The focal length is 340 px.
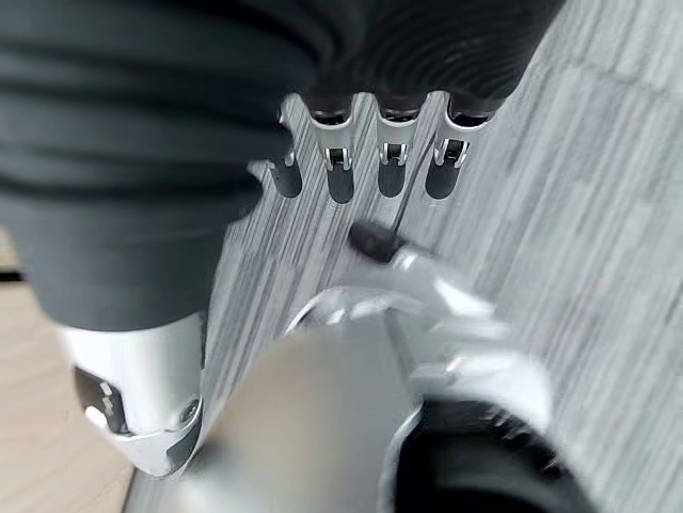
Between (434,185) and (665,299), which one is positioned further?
(665,299)

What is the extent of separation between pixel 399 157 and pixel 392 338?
9.3 centimetres

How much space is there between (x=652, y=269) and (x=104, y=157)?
30.45 inches

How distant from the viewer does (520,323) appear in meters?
0.595

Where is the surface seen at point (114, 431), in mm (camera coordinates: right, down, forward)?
(-50, 37, 80)

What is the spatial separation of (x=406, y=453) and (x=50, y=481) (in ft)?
2.173

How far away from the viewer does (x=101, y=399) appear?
7.3cm

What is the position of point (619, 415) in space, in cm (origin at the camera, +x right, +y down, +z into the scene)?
(51.4, 24.6, 58.0)

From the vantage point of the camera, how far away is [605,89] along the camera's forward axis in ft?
1.801

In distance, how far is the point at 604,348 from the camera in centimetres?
57.7

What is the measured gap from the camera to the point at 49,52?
0.042 meters

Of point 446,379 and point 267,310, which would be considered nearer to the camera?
point 446,379

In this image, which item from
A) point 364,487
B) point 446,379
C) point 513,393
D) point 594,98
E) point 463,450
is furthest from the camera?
point 594,98

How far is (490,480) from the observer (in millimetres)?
131

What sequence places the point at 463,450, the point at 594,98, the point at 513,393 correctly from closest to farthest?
the point at 463,450 → the point at 513,393 → the point at 594,98

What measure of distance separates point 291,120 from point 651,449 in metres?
0.863

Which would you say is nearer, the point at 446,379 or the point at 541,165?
the point at 446,379

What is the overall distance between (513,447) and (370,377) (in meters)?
0.067

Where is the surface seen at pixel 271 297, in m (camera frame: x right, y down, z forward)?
(-0.101, 0.048, 0.653)

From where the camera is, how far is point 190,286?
0.066m

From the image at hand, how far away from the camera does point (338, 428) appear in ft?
0.416

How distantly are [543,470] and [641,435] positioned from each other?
66.5 centimetres

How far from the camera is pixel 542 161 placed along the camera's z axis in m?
0.570
